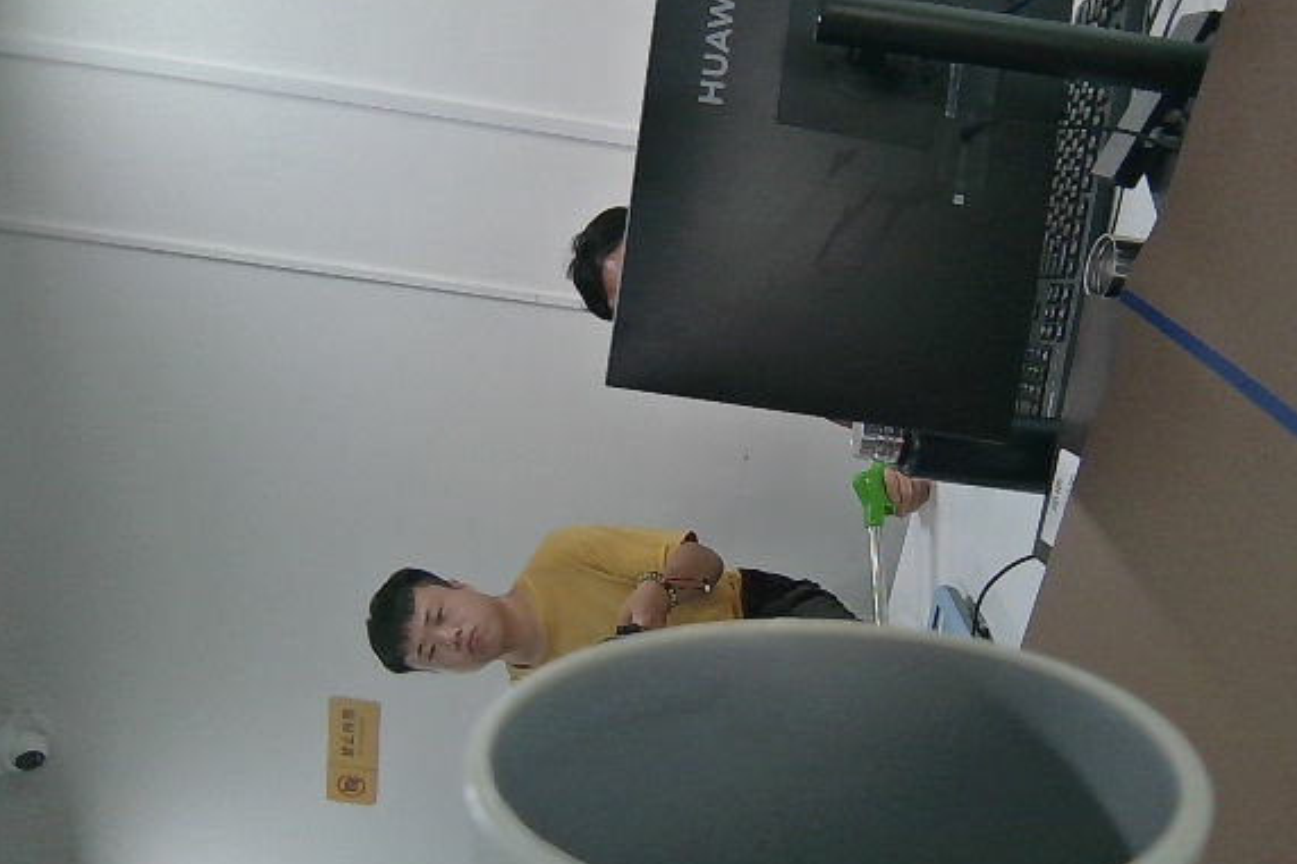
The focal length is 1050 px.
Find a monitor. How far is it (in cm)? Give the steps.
Location: (835, 230)
Edges: (643, 118), (1050, 172)
Apparent size = sqrt((1050 - 643)**2 + (172 - 118)**2) = 411 px
Real size ~ 31.3 cm
Depth = focal length * real size / apparent size = 1050 * 31.3 / 411 = 80.0 cm
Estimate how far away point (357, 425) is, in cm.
279.0
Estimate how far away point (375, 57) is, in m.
2.456
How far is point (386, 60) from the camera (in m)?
2.458
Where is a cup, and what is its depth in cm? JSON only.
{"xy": [785, 801], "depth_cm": 15.4}
